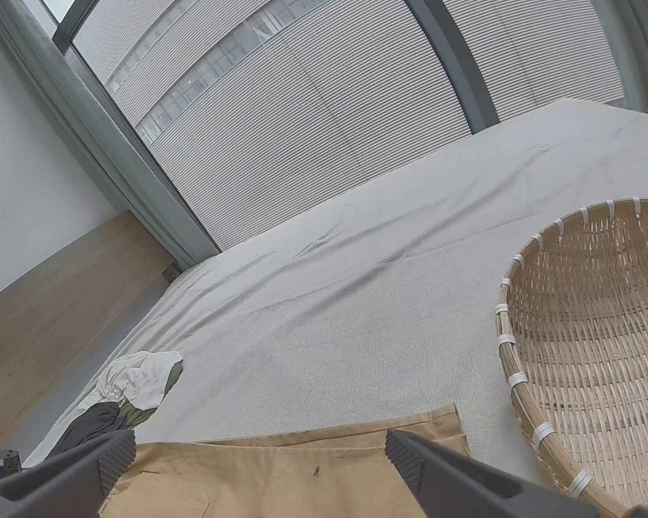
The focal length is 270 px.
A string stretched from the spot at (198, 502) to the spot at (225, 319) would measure 0.429 m.
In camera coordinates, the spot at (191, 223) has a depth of 1.285 m.
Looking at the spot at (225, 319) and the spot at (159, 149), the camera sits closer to the spot at (225, 319).
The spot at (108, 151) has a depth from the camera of 1.042 m.
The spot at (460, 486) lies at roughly 0.053 m from the camera.
